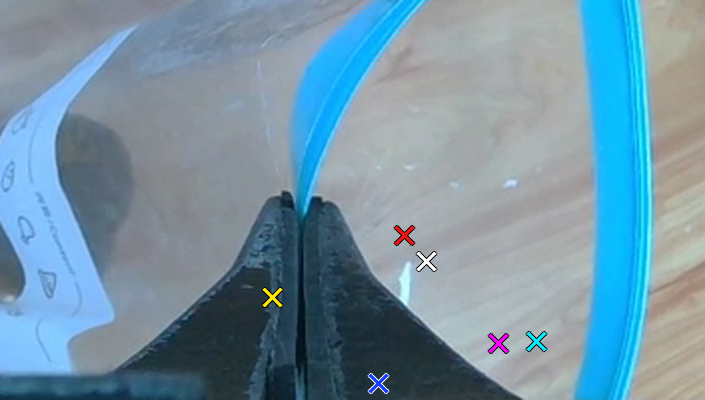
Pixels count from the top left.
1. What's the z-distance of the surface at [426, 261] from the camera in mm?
approximately 370 millimeters
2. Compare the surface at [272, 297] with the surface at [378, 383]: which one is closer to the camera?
the surface at [378, 383]
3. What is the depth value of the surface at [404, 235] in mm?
approximately 368 millimeters
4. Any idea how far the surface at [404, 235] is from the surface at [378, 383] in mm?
approximately 288 millimeters
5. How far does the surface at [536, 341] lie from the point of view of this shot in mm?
approximately 382 millimeters
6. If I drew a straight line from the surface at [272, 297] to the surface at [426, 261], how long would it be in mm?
approximately 271 millimeters
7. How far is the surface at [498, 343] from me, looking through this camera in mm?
approximately 377 millimeters
